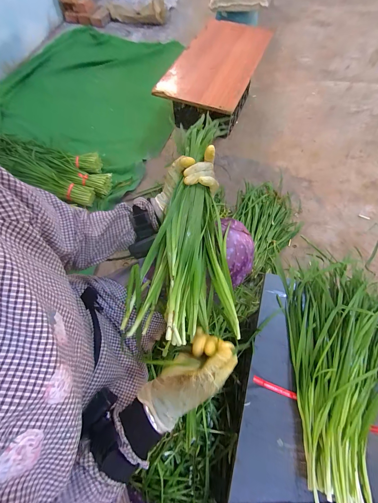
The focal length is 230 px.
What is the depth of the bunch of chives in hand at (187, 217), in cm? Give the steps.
Edges: (191, 126), (208, 331)
Actual span: about 37.3 cm
Span in the image = sqrt((208 - 191)^2 + (331 - 126)^2) = 206 px
Distance from the camera = focal length * actual span / span in the image = 230 * 37.3 / 206 = 41.6 cm
